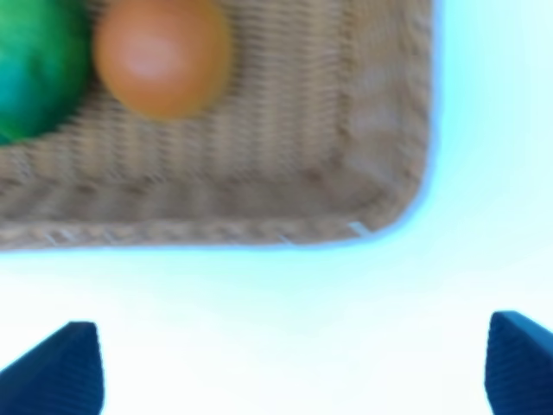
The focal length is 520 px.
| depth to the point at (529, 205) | 319mm |
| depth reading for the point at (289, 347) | 319mm |
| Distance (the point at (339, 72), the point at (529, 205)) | 140mm |
